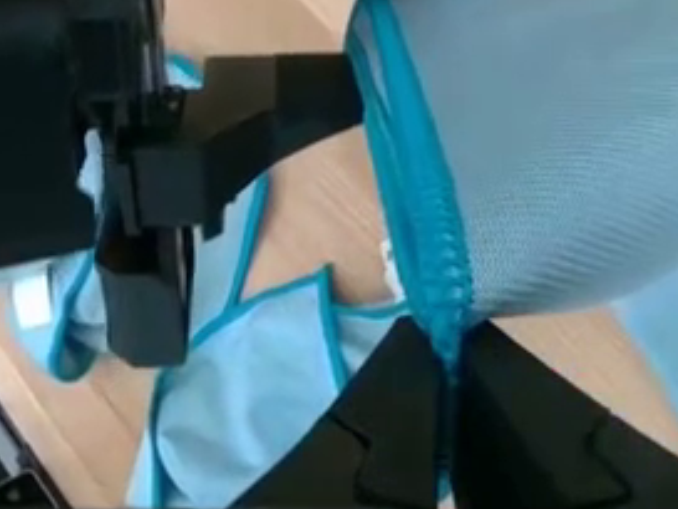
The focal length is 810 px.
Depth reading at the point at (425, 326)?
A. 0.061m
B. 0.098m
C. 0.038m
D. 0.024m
B
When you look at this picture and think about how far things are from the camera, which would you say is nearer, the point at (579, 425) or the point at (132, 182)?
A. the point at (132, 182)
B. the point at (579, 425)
B
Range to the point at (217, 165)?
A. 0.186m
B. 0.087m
A
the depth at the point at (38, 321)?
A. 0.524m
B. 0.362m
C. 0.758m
A
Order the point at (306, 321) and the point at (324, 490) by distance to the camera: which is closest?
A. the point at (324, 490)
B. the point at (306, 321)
A
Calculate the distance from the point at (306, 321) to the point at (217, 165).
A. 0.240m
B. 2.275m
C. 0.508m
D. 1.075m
A
